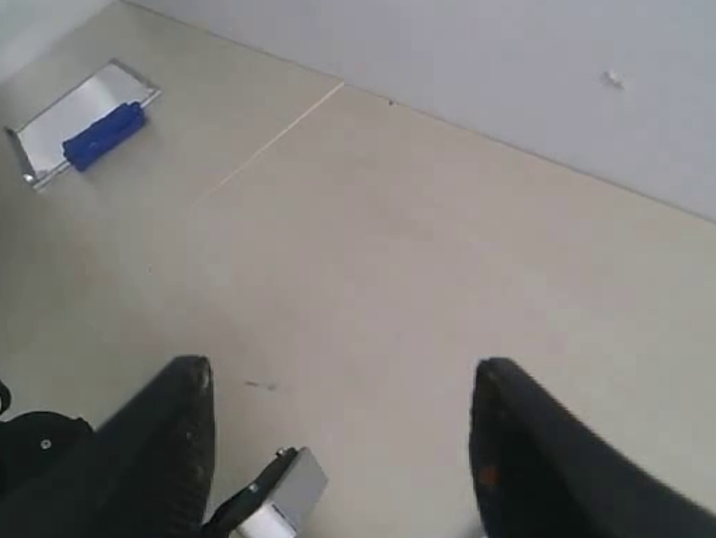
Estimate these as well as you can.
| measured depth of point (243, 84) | 115.0 centimetres |
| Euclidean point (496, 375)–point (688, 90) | 42.5 centimetres |
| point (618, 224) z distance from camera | 59.2 centimetres |
